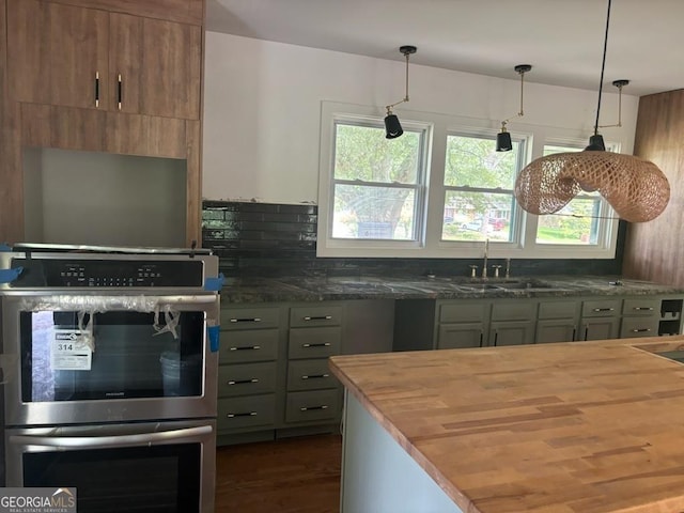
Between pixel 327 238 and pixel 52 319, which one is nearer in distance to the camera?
pixel 52 319

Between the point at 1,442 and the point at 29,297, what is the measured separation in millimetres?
561

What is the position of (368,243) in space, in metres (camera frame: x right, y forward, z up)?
(0.19, 3.69, 0.10)

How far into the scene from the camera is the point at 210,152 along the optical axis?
322 cm

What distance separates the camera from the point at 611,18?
2615 millimetres

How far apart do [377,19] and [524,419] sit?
2334mm

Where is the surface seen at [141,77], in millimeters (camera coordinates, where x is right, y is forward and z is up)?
(-1002, 2482, 896)

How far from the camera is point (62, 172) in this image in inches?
109

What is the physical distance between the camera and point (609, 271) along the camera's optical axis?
4527mm

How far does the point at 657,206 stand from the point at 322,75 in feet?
7.61

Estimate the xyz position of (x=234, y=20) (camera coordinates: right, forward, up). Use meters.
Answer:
(-0.63, 2.93, 1.39)

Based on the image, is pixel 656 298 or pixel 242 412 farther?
pixel 656 298

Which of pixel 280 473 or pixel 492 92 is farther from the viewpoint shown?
pixel 492 92

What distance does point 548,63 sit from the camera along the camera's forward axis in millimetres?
3471

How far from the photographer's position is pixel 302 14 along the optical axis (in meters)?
2.78

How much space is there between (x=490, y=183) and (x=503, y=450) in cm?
324

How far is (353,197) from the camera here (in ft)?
12.1

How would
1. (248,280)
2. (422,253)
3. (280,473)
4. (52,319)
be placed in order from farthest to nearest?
(422,253) > (248,280) > (280,473) > (52,319)

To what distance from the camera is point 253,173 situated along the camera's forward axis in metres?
3.34

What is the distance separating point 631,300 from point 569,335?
23.3 inches

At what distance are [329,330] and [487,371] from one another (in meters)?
1.45

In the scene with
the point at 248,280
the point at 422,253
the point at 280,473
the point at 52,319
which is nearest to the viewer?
the point at 52,319

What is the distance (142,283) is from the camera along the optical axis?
1.91 m
